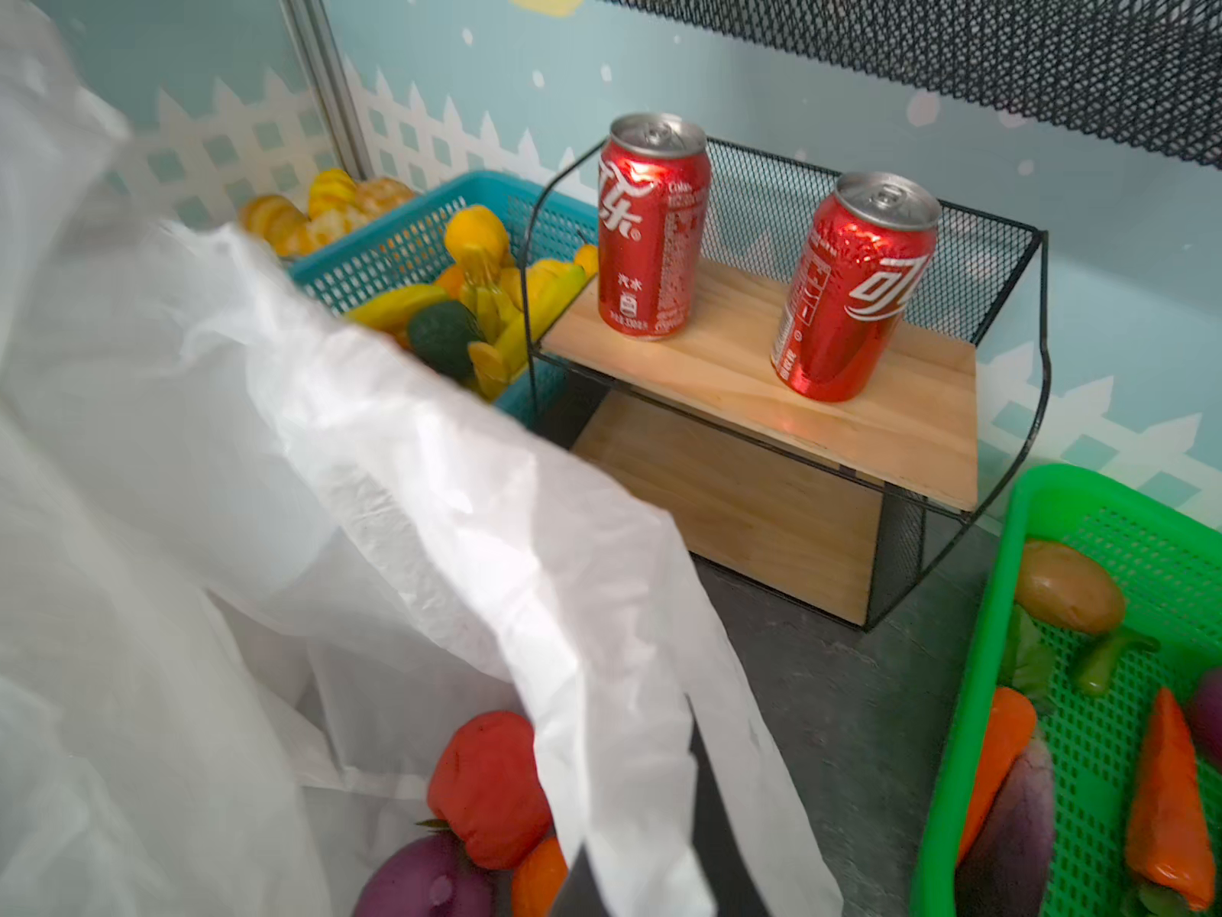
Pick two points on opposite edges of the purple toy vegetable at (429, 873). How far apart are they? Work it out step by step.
True span ~ 5.2 cm
Endpoints: (374, 873), (488, 873)
Span in the image = 488 - 374 = 114 px
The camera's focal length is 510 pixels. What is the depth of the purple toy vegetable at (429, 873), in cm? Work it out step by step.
Depth = focal length * true span / span in the image = 510 * 5.2 / 114 = 23.3 cm
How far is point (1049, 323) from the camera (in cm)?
40.5
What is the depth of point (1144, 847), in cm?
31.8
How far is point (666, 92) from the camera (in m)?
0.47
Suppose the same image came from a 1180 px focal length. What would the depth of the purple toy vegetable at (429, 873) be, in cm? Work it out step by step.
Depth = focal length * true span / span in the image = 1180 * 5.2 / 114 = 53.8 cm
